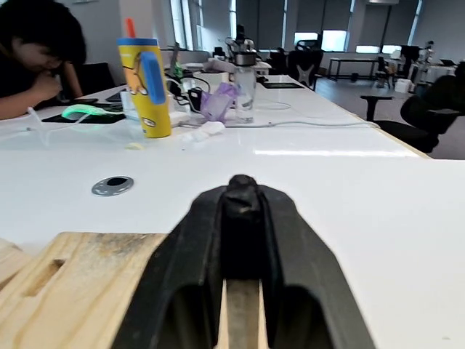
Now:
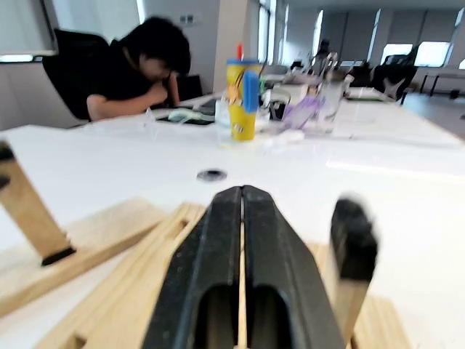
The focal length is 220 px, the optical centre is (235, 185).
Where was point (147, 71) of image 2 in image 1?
[26, 60]
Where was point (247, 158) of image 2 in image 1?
[161, 158]
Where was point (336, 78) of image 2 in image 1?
[246, 64]
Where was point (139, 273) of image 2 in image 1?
out of view
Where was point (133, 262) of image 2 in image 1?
out of view
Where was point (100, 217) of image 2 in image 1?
out of view
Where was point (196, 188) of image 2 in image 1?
[91, 206]
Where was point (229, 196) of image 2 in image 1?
on the gripper
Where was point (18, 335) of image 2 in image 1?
out of view
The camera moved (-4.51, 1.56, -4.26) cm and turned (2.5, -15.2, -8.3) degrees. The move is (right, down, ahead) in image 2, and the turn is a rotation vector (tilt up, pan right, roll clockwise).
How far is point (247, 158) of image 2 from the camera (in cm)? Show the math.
Match in image 1: (161, 158)
Lens distortion: small
Without the rotation = (161, 158) rotated by (-2.5, 15.2, 8.3) degrees = (226, 163)
Parallax in x = 226 − 247 = -21 px
Pixels from centre = 226 − 235 = -9 px
Depth = (focal length × move right − pixels from centre × move ahead) / parallax = (220 × (-4.51) − (-9) × (-4.26)) / (-21) = (-992.2 − 38.34) / (-21) = -1030.54 / (-21) = 49.1 cm
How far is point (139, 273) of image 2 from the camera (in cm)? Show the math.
Match in image 1: out of view, so can't triangulate
Depth by eye ≈ 19.3 cm
